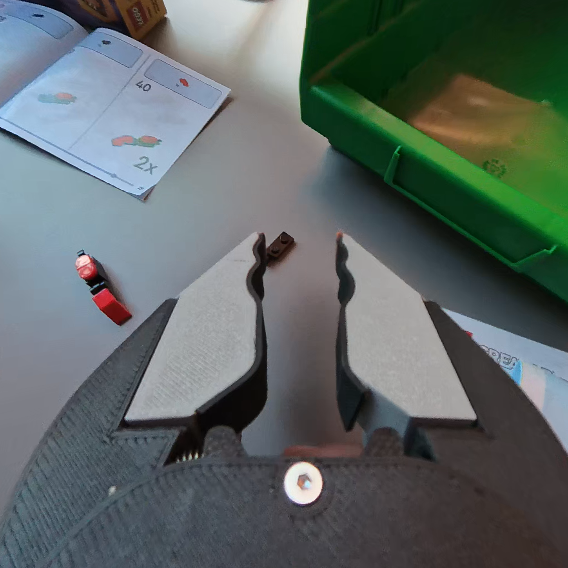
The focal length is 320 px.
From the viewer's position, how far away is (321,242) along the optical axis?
0.180 m

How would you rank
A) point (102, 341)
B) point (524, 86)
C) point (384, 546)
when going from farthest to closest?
point (524, 86), point (102, 341), point (384, 546)

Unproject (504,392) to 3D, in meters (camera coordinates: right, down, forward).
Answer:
(0.048, 0.023, 0.067)

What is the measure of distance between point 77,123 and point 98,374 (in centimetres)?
21.0

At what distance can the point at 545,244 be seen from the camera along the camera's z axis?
0.123 metres

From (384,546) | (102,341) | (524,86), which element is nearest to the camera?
(384,546)

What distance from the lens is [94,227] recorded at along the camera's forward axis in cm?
19.0

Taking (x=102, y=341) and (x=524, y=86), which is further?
(x=524, y=86)

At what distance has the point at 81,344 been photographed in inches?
6.56

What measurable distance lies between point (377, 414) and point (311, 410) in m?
0.088

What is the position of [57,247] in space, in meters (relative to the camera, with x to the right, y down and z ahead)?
(-0.128, -0.022, 0.187)

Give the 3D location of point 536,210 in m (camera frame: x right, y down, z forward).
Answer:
(0.106, -0.031, 0.124)

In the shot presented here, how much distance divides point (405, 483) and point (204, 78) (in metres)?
0.258

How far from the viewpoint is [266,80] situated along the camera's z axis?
22.8cm

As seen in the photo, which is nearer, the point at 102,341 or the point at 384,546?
the point at 384,546

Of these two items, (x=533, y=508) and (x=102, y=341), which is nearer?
(x=533, y=508)

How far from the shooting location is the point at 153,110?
215 mm

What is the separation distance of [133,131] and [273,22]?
0.153 metres

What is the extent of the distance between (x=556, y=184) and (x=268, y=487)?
23.9cm

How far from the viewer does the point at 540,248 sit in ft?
0.413

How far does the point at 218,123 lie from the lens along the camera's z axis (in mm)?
215

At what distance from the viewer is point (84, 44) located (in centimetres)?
22.8

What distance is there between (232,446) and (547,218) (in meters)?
0.145
